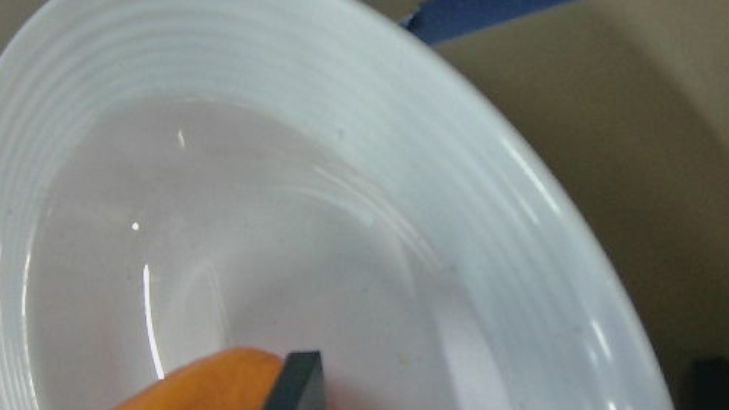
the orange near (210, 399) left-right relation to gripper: left
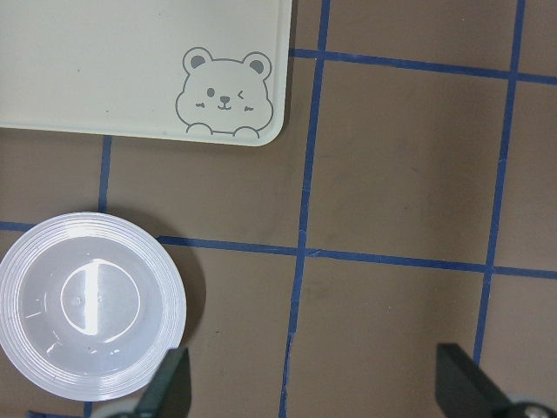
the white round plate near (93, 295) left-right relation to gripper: left
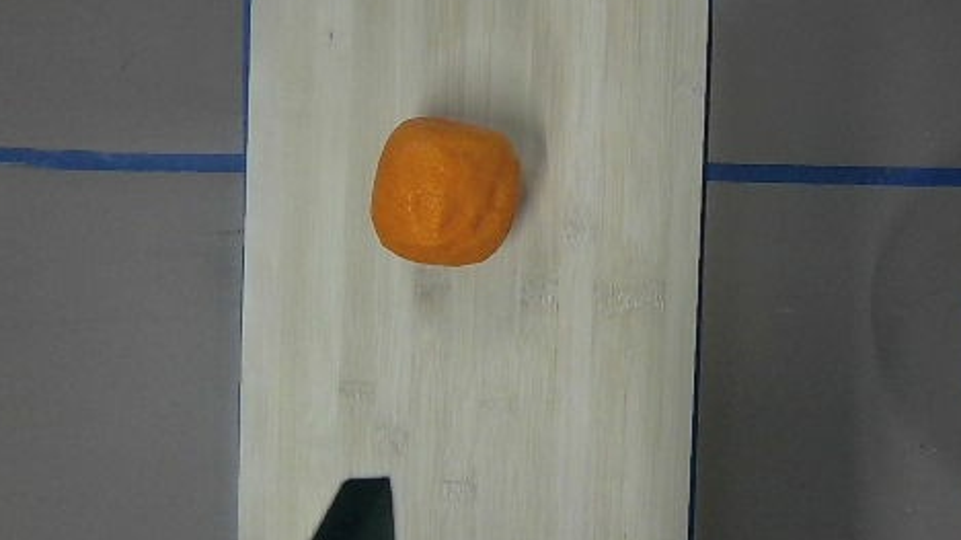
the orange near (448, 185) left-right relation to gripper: left
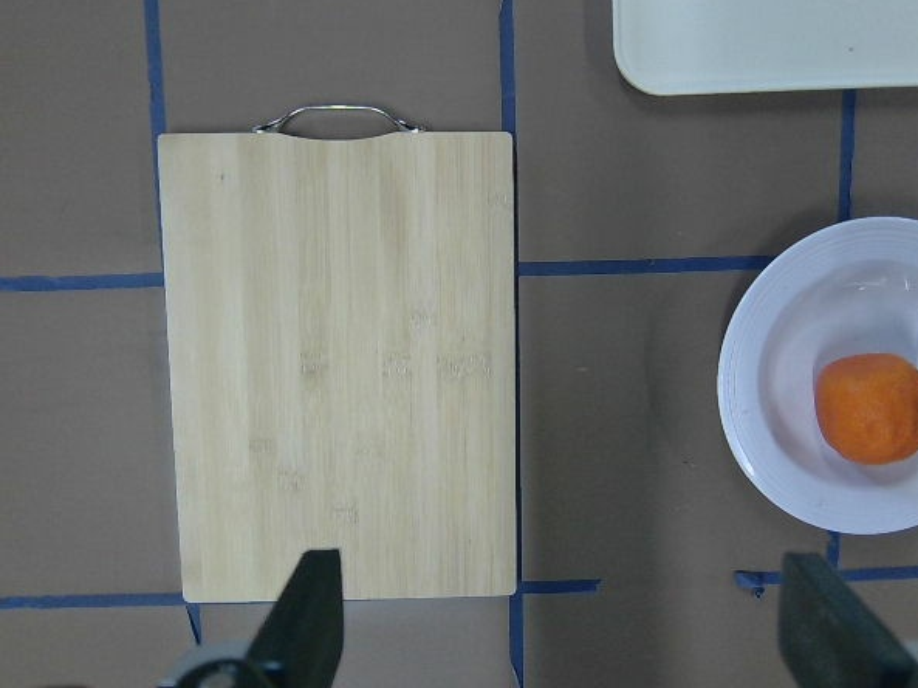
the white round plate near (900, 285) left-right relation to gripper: right
